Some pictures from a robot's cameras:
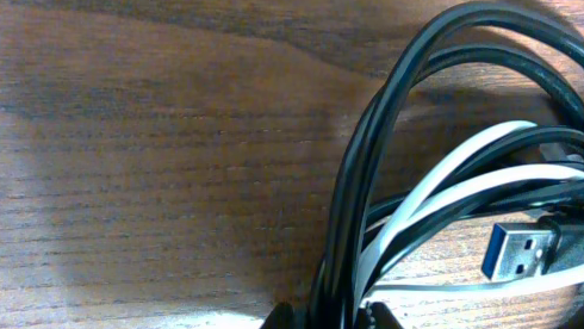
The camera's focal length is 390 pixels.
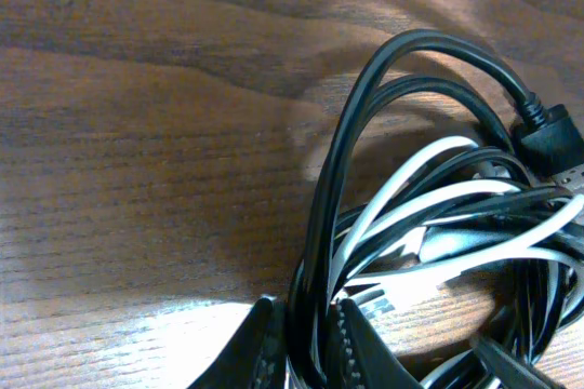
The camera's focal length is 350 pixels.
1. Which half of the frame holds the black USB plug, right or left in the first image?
right
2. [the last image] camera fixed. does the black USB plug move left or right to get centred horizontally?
left
